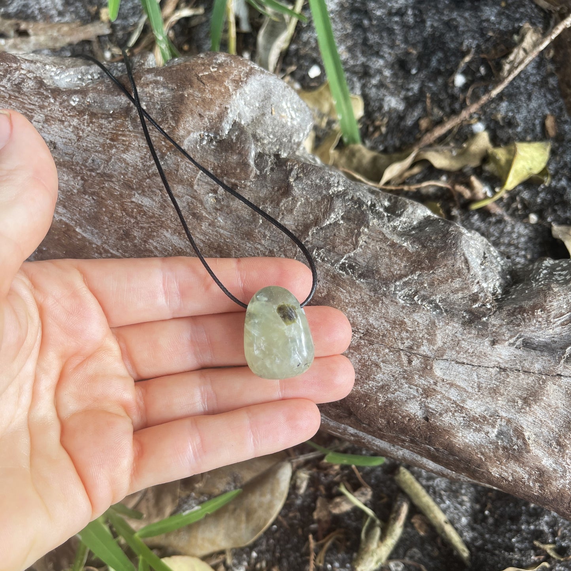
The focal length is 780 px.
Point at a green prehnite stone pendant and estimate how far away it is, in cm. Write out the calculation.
Position in the image: (277, 334)
Endpoints: (270, 285), (283, 378)
Size in the image = √((283 - 270)² + (378 - 285)²) = 94 px
Real size ≈ 3.0 cm
Distance = focal length × real size / size in the image = 780 × 3.0 / 94 = 24.9 cm
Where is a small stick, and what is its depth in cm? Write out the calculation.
Position in the image: (432, 513)
Endpoints: (399, 468), (469, 564)
Size in the image = √((469 - 399)² + (564 - 468)²) = 119 px
Real size ≈ 4.6 cm
Distance = focal length × real size / size in the image = 780 × 4.6 / 119 = 30.2 cm
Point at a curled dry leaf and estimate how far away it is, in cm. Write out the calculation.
Position in the image: (405, 160)
Endpoints: (329, 163), (490, 148)
Size in the image = √((490 - 329)² + (163 - 148)²) = 162 px
Real size ≈ 6.6 cm
Distance = focal length × real size / size in the image = 780 × 6.6 / 162 = 31.8 cm
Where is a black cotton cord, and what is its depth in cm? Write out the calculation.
Position in the image: (211, 176)
Endpoints: (85, 55), (305, 304)
Size in the image = √((305 - 85)² + (304 - 55)²) = 332 px
Real size ≈ 11.3 cm
Distance = focal length × real size / size in the image = 780 × 11.3 / 332 = 26.5 cm
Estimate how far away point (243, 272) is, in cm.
26.2
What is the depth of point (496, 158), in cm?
30.9
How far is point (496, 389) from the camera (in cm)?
26.3
